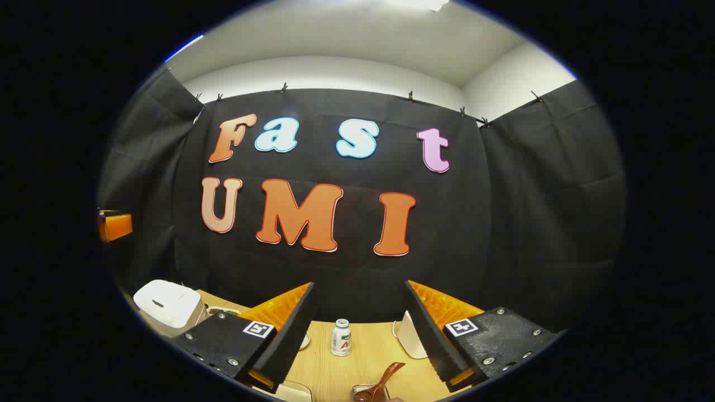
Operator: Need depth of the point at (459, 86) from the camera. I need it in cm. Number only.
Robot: 148.5
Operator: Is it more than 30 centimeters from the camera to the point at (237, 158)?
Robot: Yes.
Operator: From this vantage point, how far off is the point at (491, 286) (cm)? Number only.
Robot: 63.8
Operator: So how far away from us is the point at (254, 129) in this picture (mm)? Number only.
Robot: 724
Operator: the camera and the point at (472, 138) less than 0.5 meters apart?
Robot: No.
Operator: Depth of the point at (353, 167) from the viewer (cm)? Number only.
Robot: 77.7
